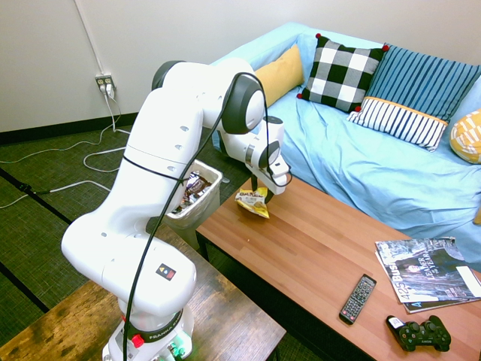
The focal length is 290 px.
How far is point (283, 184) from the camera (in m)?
1.010
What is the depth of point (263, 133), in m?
0.893
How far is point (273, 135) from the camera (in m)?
0.899
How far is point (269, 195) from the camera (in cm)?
107.8
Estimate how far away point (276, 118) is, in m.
0.931
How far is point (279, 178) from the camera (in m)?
0.989
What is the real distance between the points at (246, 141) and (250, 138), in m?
0.017
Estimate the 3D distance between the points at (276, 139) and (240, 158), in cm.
12.7
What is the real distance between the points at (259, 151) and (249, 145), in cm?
3.7
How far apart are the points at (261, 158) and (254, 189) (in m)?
0.320
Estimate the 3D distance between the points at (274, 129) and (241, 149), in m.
0.120
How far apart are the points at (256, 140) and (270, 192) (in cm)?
25.4
